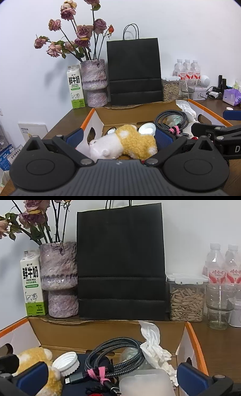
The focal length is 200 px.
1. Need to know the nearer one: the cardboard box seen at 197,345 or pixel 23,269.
the cardboard box seen at 197,345
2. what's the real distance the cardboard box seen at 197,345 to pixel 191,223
18.0 inches
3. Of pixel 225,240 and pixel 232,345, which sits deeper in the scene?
pixel 225,240
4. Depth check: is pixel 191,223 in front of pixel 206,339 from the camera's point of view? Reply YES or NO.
NO
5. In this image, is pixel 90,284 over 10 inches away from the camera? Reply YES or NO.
YES
